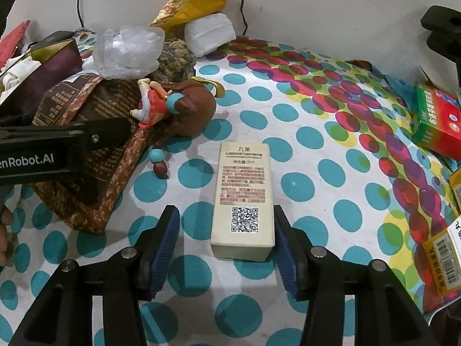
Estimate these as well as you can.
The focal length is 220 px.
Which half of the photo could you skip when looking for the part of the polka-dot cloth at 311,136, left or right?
left

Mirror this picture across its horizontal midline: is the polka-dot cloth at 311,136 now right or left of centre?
right

